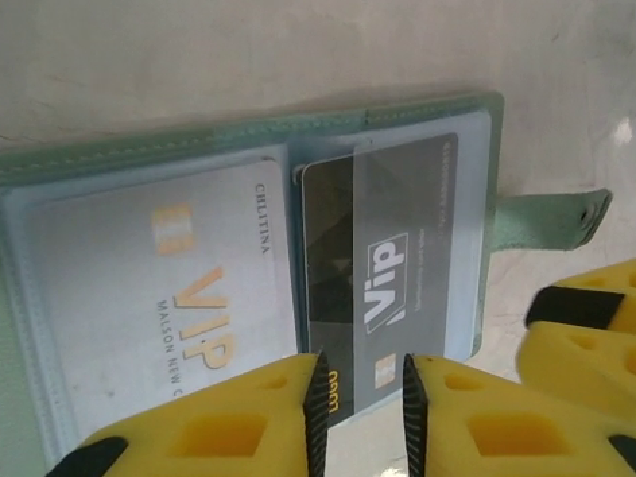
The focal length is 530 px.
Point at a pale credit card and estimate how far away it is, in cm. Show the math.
Location: (162, 284)
Edges: (46, 325), (290, 277)
Apparent size = √((290 − 46)² + (325 − 277)²) = 249 px
Actual size ≈ 5.6 cm
Depth = focal length × actual size / apparent size = 530 × 5.6 / 249 = 11.9 cm
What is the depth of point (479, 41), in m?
0.174
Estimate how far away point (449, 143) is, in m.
0.163
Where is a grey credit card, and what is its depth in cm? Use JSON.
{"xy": [380, 204], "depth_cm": 15.2}
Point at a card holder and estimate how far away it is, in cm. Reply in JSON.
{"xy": [34, 220], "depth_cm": 10.2}
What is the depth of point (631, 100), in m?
0.241
